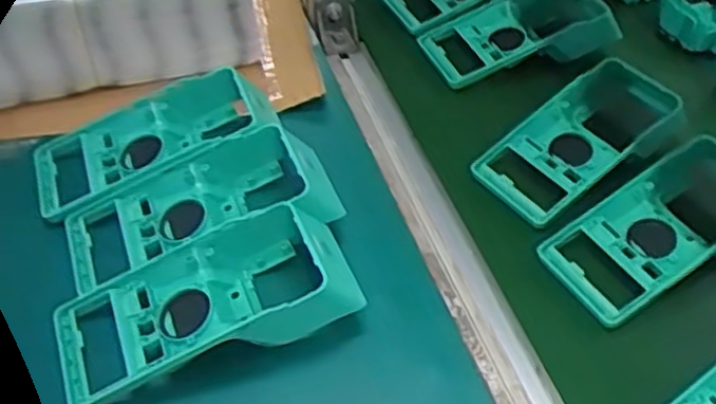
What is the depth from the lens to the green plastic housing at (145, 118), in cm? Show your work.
Opposite edges: (38, 199), (262, 93)
Real size parallel to the image plane: about 19.3 cm
Size in pixels = sqrt((262 - 38)^2 + (199 - 93)^2) = 248 px
Focal length: about 750 px
Distance = focal length * real size / size in pixels = 750 * 19.3 / 248 = 58.4 cm
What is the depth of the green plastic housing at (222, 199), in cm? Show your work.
Opposite edges: (68, 240), (324, 168)
Real size parallel to the image plane: about 19.4 cm
Size in pixels = sqrt((324 - 68)^2 + (240 - 168)^2) = 266 px
Distance = focal length * real size / size in pixels = 750 * 19.4 / 266 = 54.7 cm
